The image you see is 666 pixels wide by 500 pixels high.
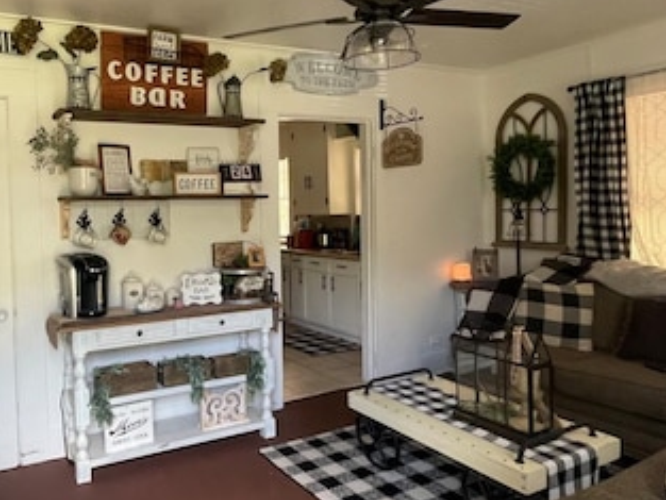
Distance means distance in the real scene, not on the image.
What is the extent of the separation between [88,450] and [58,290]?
87 centimetres

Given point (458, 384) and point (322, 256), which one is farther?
point (322, 256)

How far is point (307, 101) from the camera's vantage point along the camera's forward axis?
12.4ft

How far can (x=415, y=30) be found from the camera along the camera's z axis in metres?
3.57

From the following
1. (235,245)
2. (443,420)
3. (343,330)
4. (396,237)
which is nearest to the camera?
(443,420)

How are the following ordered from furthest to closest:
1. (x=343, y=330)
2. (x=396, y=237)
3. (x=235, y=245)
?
(x=343, y=330) > (x=396, y=237) > (x=235, y=245)

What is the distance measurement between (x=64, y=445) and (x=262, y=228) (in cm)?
176

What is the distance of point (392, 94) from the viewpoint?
4.22 meters

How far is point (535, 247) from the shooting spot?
4.58 meters

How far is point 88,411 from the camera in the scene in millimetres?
2724

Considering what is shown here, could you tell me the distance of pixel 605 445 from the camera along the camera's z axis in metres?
2.44

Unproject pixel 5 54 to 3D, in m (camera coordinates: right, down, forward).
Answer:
(-1.73, -1.03, 2.61)

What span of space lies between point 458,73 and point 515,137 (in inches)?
27.5

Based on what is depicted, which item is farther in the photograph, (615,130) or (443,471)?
(615,130)

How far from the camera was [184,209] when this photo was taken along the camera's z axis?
328 cm

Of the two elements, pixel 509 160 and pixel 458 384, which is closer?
pixel 458 384

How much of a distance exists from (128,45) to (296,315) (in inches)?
149

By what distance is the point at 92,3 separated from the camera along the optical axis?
8.33 ft

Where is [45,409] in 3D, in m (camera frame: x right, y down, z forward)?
(-1.61, 0.89, 2.87)

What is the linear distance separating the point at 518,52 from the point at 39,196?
135 inches

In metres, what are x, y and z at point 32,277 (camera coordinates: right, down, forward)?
(-1.65, 0.15, 2.78)

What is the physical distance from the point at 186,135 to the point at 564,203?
9.05 feet

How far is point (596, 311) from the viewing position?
3692 millimetres
